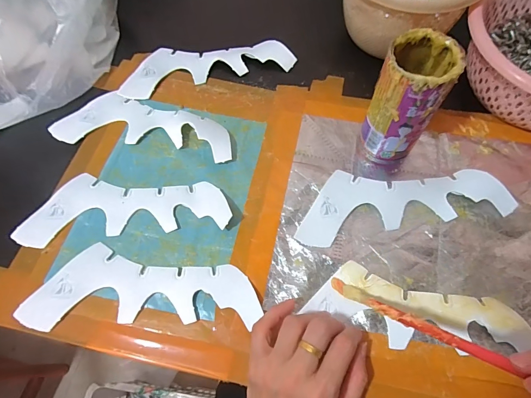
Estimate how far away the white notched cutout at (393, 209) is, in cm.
34.7
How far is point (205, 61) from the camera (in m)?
0.418
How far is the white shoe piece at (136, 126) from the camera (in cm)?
38.0
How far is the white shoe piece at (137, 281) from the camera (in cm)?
30.4
